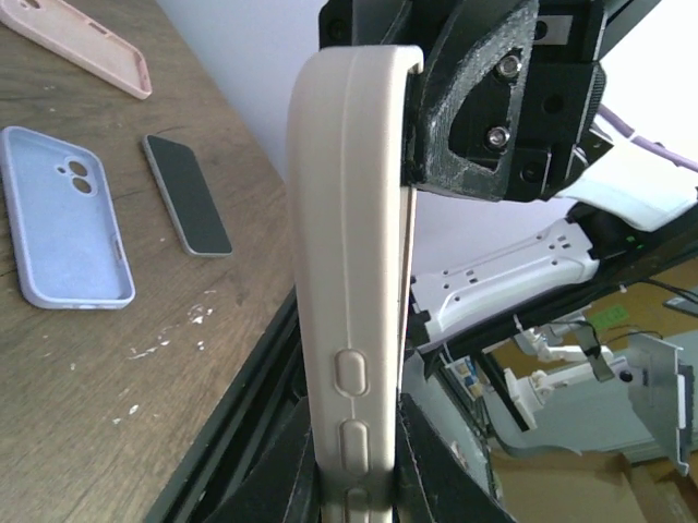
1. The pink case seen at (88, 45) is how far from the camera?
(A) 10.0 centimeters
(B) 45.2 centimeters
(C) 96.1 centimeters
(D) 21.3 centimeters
(B) 45.2 centimeters
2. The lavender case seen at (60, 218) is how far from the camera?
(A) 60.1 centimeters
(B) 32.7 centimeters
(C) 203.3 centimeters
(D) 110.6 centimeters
(B) 32.7 centimeters
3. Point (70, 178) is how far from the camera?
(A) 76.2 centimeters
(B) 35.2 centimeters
(B) 35.2 centimeters
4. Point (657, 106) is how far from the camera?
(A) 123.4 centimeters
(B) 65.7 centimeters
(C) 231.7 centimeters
(B) 65.7 centimeters
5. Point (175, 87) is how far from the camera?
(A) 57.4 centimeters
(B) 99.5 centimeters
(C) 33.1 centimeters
(A) 57.4 centimeters
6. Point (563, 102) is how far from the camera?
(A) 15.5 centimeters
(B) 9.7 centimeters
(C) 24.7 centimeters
(A) 15.5 centimeters
